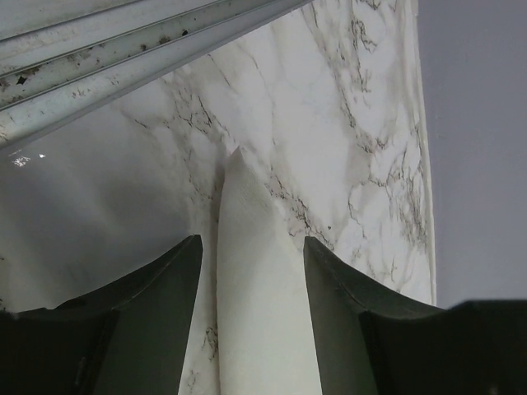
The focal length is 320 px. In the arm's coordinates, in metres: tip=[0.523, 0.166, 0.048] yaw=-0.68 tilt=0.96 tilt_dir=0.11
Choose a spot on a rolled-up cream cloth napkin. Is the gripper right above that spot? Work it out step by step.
Rolled-up cream cloth napkin: at (268, 355)
Going straight down, the gripper lands at: (219, 229)
Error right in the picture ≈ 0.037 m
Error up in the picture ≈ -0.100 m
Picture right, in the arm's axes = (cos(yaw), sin(yaw)) = (cos(-0.68), sin(-0.68)) = (0.778, -0.629)
Picture up, in the arm's axes = (-sin(yaw), cos(yaw)) = (0.629, 0.778)
Move = error right · picture right + error up · picture up = 0.037 · (0.778, -0.629) + (-0.100) · (0.629, 0.778) = (-0.034, -0.101) m
Target = tip + move = (0.523, 0.166) + (-0.034, -0.101) = (0.489, 0.065) m
Length of the move = √((-0.034)² + (-0.101)²) = 0.107 m
Lined up (within 0.02 m)? 0.107 ≥ 0.02, so no
